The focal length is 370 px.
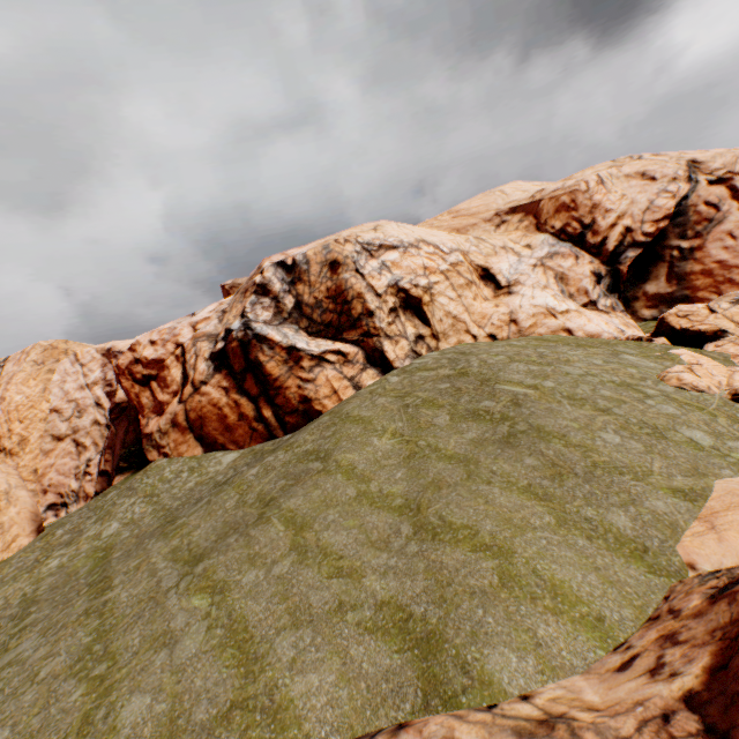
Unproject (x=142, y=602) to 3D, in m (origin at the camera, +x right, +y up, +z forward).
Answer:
(-7.84, -8.04, 12.77)

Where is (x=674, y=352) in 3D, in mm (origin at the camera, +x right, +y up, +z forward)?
(18029, 988, 21812)

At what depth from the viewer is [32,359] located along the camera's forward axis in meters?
60.6

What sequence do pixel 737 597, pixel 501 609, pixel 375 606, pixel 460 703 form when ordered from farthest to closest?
pixel 375 606
pixel 501 609
pixel 460 703
pixel 737 597

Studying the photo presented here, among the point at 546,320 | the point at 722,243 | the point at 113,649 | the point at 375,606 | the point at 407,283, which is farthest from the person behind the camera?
the point at 722,243

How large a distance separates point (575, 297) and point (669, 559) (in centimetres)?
2788

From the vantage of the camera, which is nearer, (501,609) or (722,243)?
(501,609)

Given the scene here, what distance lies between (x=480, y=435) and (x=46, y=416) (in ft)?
227

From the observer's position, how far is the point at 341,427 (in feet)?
65.1

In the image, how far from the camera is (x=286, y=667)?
28.1 feet

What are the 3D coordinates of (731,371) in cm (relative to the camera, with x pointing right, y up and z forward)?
(1765, -8, 1802)

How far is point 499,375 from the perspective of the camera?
19.9 m

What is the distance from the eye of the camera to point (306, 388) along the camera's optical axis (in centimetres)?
2575

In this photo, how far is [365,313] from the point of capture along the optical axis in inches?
1032

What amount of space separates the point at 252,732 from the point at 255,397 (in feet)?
69.4

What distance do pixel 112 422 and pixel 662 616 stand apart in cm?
4547

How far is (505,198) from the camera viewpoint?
4419 centimetres

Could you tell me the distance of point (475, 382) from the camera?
20.0m

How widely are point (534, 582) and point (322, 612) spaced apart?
545 centimetres

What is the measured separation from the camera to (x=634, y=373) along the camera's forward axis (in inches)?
743

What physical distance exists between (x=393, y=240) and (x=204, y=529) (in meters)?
23.2

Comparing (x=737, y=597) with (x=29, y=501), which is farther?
(x=29, y=501)
